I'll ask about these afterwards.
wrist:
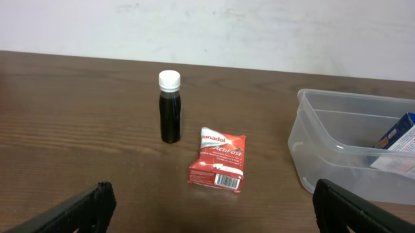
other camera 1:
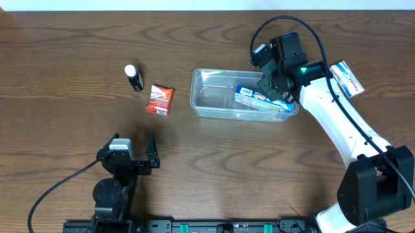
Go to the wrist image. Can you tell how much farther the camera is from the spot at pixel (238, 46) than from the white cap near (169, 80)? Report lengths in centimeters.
26 centimeters.

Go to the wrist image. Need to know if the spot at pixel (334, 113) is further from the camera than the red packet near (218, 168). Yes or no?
Yes.

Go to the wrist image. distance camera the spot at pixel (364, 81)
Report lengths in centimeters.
62 centimeters.

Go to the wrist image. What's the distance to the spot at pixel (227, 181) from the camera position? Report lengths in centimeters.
27 centimeters.

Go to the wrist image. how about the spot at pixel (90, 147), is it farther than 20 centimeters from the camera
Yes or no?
Yes.

